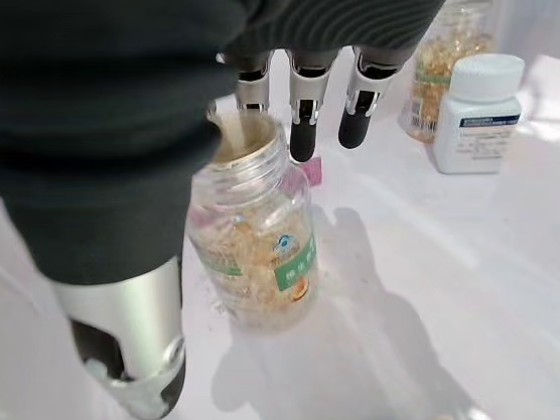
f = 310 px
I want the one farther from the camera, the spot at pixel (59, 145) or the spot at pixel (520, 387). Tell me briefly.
I'd go with the spot at pixel (520, 387).
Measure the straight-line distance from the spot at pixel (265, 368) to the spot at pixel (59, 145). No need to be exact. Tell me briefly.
Roughly 13 cm.
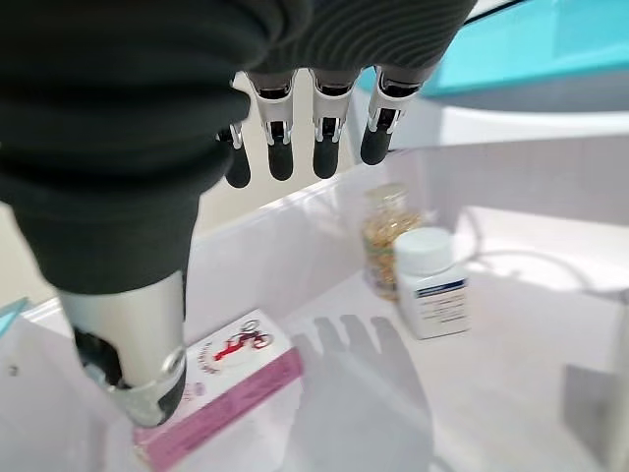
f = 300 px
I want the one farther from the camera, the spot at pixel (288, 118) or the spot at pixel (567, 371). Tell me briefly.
I'd go with the spot at pixel (567, 371).
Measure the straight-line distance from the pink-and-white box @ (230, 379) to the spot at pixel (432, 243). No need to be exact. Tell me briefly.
Roughly 17 cm.
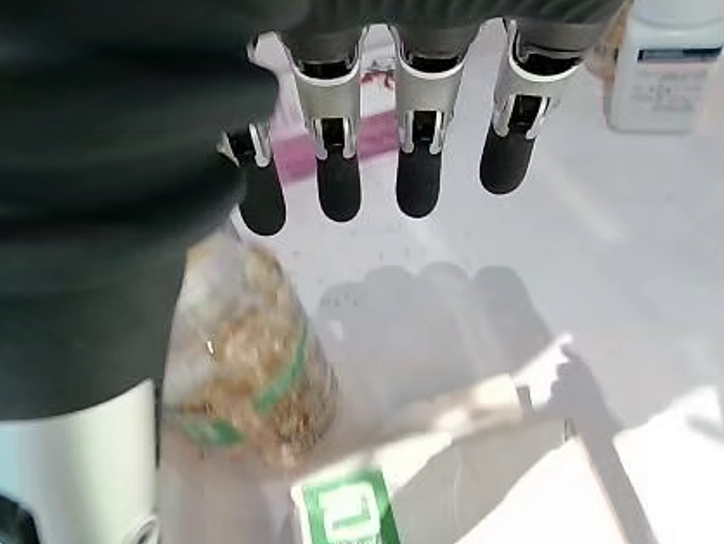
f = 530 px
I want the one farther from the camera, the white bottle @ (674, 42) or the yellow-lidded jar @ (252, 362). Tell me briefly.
I'd go with the white bottle.
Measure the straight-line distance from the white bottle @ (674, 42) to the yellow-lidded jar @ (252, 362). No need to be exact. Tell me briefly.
Roughly 23 cm.
